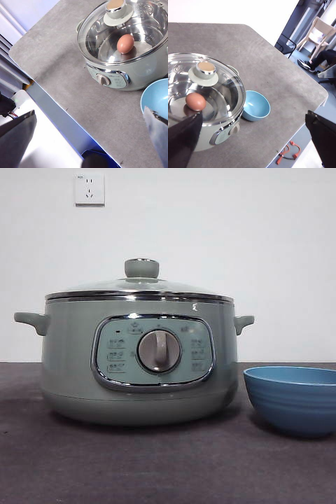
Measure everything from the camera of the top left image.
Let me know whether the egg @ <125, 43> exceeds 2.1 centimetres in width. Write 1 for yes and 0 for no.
1
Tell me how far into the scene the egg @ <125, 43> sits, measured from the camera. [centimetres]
41.9 centimetres
